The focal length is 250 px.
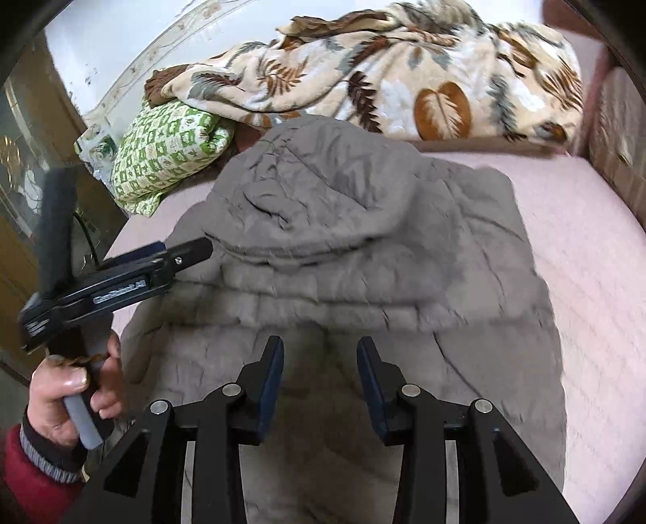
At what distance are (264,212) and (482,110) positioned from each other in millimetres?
393

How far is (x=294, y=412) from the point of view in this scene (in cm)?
16.7

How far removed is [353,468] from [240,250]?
206 millimetres

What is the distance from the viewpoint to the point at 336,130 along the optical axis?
0.272m

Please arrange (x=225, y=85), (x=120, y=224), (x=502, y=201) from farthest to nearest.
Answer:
1. (x=120, y=224)
2. (x=225, y=85)
3. (x=502, y=201)

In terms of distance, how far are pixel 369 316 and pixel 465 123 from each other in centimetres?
38.1

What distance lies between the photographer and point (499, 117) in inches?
10.64

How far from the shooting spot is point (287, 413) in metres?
0.168

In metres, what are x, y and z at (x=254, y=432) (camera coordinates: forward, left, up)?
(0.062, 0.019, -0.046)

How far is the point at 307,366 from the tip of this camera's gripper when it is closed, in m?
0.072

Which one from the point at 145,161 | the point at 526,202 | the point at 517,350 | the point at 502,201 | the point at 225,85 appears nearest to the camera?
the point at 517,350

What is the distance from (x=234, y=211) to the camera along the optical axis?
0.869ft

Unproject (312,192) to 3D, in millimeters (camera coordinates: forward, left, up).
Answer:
(256, 7, 92)

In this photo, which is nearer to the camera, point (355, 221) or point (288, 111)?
point (355, 221)

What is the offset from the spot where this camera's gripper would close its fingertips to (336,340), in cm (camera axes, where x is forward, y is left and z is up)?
(6.8, -1.3, -1.5)

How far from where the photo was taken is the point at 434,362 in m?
0.160

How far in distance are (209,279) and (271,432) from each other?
0.162 m

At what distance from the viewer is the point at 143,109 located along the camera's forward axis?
20.98 inches

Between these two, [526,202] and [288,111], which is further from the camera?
[288,111]

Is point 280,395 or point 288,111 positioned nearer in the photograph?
point 280,395

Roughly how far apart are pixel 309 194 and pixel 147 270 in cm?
18.2

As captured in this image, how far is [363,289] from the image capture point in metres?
0.184

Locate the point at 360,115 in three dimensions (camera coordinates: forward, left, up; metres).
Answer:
(0.383, -0.076, 0.301)

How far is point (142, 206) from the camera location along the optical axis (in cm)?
60.8

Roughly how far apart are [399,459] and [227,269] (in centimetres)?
22.1

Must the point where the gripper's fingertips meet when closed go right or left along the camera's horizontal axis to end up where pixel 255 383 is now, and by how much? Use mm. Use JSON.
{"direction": "left", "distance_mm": 24}

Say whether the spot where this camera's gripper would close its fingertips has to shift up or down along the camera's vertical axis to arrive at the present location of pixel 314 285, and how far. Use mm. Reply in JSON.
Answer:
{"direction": "up", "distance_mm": 30}
